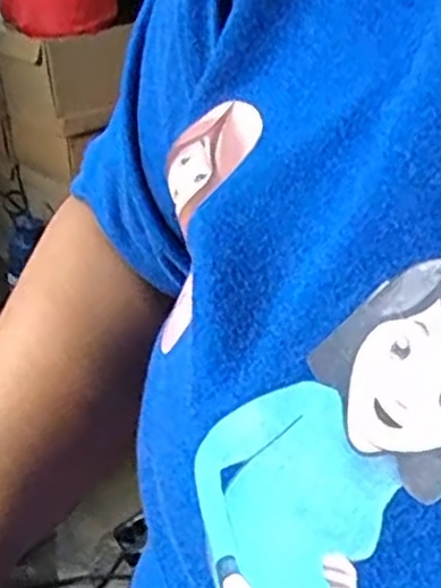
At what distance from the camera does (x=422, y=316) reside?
160 mm

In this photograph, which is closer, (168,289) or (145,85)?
(145,85)

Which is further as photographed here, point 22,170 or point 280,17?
point 22,170

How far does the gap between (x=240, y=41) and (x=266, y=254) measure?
0.212 feet

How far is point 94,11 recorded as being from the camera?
1072 mm

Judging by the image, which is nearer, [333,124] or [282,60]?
[333,124]

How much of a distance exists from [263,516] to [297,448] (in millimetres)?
16

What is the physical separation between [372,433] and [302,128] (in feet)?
0.263

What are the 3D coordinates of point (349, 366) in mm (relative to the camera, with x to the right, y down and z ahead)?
(28, 16, 167)

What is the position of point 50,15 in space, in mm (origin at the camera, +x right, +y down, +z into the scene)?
(-225, -367, 1043)

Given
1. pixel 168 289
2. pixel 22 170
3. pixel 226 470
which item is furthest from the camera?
pixel 22 170

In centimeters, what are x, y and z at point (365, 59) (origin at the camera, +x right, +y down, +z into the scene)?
(3.5, -5.6, 19.0)

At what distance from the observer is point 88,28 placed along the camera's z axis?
3.524ft

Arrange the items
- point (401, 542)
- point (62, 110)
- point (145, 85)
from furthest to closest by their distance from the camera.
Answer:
point (62, 110), point (145, 85), point (401, 542)

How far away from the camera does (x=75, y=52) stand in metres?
1.067

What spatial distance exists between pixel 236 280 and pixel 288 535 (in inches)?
2.40

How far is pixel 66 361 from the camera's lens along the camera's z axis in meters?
0.312

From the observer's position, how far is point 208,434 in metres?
0.175

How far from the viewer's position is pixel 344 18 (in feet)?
0.644

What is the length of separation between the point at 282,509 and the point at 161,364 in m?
0.068

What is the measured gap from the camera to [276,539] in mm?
160

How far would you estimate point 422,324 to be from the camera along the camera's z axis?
0.523ft

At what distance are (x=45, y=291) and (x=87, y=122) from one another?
0.815 metres
